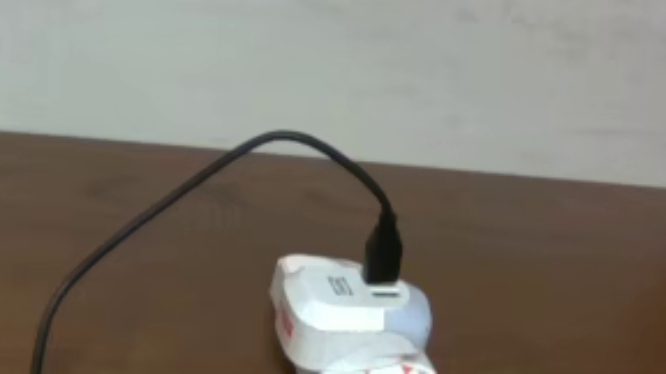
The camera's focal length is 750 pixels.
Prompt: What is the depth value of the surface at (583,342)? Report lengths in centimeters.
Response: Roughly 47.2 cm from the viewpoint.

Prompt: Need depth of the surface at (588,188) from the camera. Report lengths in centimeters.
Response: 70.8 cm or so.

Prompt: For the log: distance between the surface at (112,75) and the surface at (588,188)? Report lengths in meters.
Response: Somewhere around 0.418 m.

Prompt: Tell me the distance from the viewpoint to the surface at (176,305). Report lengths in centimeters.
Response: 41.0 cm from the camera.

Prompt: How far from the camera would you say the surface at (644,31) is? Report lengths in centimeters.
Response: The camera is 67.8 cm from the surface at (644,31).

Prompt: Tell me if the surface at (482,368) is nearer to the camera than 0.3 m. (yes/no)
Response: no

